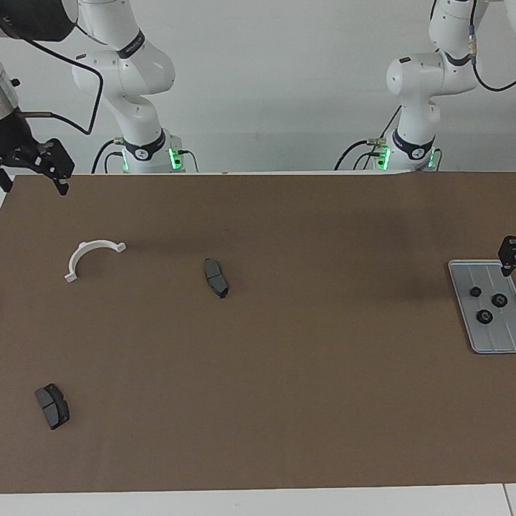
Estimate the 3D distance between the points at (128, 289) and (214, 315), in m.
0.215
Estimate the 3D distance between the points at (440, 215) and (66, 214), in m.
0.979
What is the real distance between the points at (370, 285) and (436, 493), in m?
0.442
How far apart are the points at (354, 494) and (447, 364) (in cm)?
32.6
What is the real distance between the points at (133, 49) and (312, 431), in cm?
94.5
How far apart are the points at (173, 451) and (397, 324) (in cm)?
52.8
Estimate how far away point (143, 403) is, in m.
0.864
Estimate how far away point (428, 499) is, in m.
0.775
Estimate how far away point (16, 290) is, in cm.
100.9
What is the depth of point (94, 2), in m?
0.947
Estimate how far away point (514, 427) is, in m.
0.850
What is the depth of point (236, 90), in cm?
173.3
